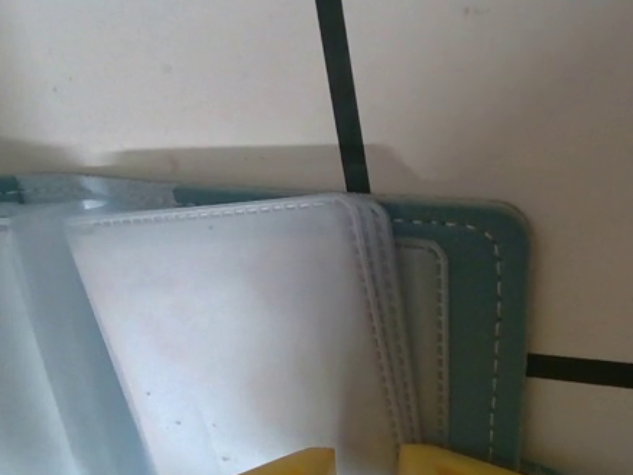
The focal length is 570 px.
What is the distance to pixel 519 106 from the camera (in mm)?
68

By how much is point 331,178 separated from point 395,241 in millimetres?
14

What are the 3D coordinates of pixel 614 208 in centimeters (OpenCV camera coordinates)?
(3.6, -0.4, 6.6)

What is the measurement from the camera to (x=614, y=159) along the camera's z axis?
64mm

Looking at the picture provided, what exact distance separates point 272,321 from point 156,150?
0.121 ft

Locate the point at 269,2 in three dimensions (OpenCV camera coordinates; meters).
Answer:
(-0.006, -0.032, 0.081)

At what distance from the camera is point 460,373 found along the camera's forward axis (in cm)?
8.1

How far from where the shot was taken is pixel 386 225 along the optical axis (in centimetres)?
7.8

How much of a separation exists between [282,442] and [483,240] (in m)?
0.051

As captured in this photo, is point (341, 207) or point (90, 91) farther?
point (90, 91)

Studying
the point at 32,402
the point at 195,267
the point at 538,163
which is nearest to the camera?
the point at 538,163

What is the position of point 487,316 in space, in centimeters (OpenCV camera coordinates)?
(2.3, 1.1, 7.6)

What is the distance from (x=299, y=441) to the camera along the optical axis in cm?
9.6

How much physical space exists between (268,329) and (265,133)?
3.1 cm

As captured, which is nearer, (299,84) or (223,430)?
(299,84)

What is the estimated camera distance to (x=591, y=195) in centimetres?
6.7

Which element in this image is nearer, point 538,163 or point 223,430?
point 538,163

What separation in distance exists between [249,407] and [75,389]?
40 mm

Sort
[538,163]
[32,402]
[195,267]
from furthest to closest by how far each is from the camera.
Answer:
[32,402]
[195,267]
[538,163]

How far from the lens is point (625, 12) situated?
0.194 ft

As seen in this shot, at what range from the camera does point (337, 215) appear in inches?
3.16

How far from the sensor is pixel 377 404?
87mm
